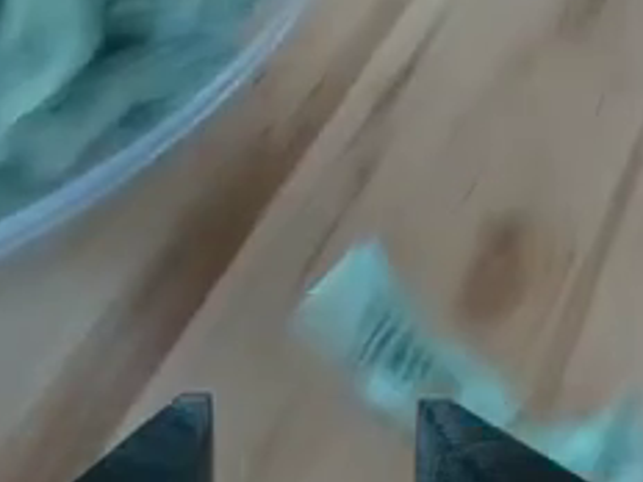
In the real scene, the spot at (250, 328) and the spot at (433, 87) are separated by 3.9 inches, point to point.
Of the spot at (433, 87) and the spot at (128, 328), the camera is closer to the spot at (128, 328).
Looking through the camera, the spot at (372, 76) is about 10.2 inches away.
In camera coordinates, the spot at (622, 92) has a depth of 12.2 inches.
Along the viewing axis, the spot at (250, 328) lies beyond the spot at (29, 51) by 1.7 inches.
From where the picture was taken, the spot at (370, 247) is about 9.1 inches away.
